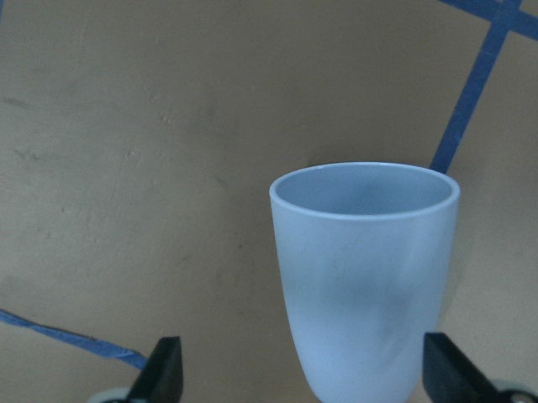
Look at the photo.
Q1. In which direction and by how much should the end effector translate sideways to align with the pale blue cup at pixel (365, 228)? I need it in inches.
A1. right by 0.9

